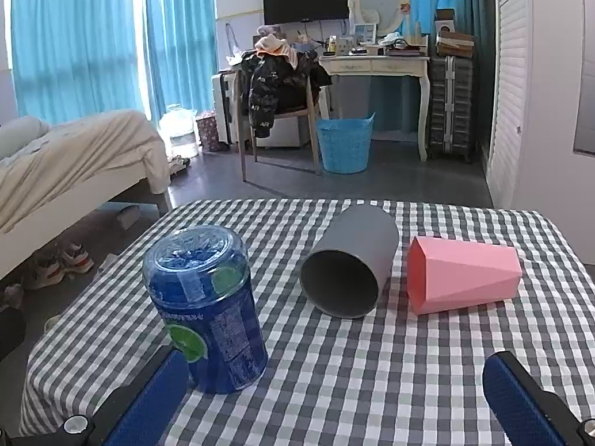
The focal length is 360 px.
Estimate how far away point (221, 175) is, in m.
2.25
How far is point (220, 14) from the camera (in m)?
2.58
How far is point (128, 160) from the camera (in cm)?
140.9
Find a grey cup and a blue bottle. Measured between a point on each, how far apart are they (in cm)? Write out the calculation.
Grey cup: pixel (344, 273), depth ≈ 34.4 cm
Blue bottle: pixel (198, 270), depth ≈ 19.1 cm
Difference across the image ≈ 8.8 cm
Depth difference = 34.4 - 19.1 = 15.3 cm
Straight-line distance = sqrt(difference across the image^2 + depth difference^2) = sqrt(8.8^2 + 15.3^2) = 17.7 cm
